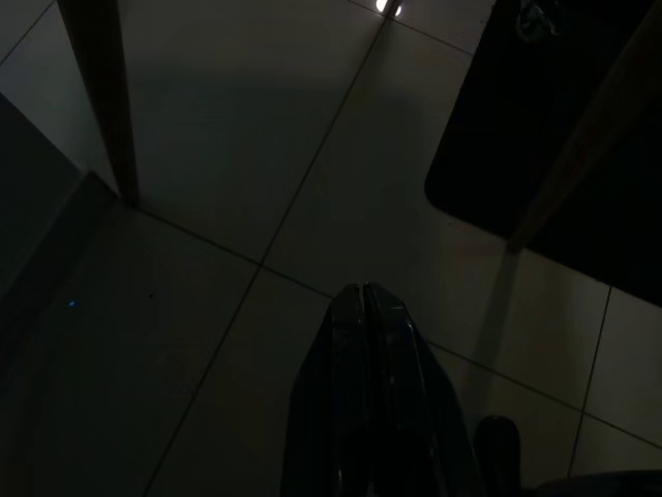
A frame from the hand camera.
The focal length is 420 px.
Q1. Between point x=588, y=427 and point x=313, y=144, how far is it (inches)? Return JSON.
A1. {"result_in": 27.1}

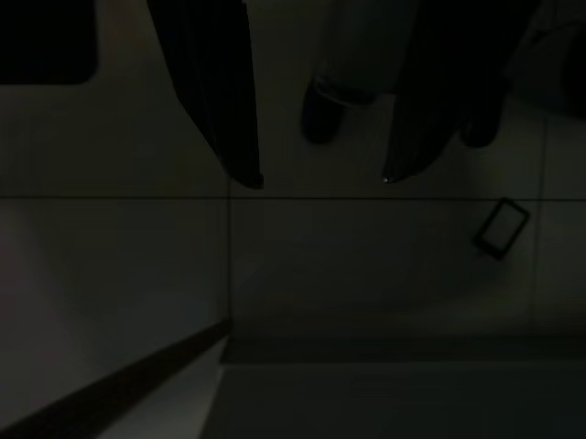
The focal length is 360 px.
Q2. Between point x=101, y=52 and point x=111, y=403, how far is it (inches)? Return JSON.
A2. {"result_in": 23.7}

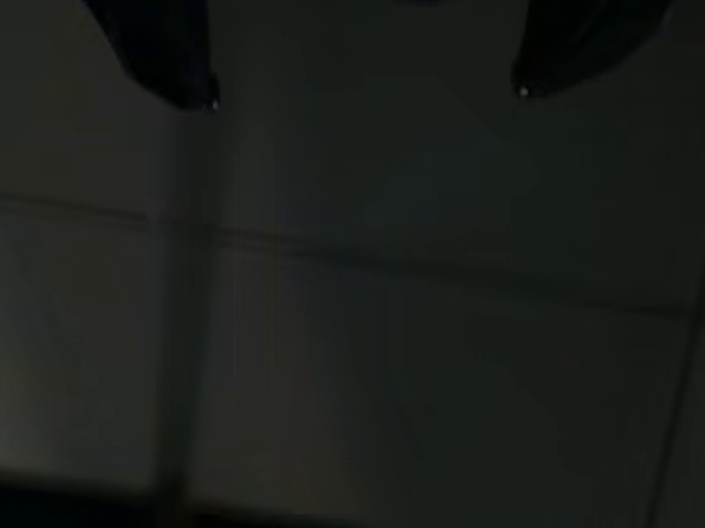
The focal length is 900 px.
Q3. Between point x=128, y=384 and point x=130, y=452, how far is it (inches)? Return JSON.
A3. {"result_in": 2.4}

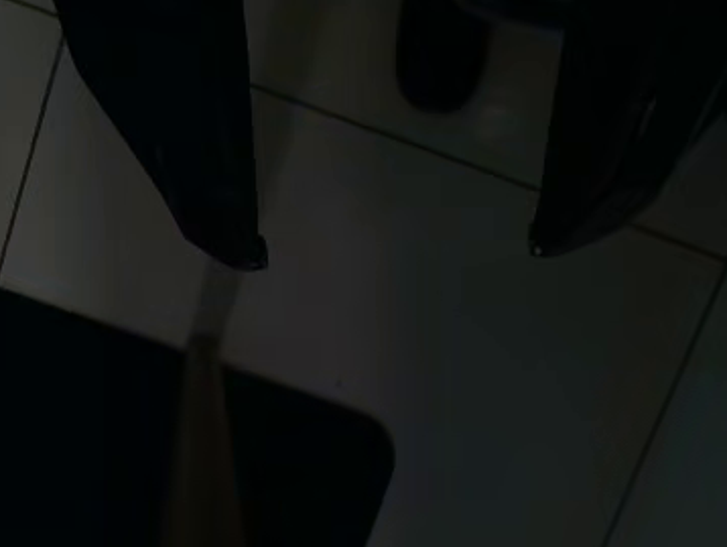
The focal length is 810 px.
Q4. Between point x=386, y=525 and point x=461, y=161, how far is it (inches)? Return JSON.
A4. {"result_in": 13.2}

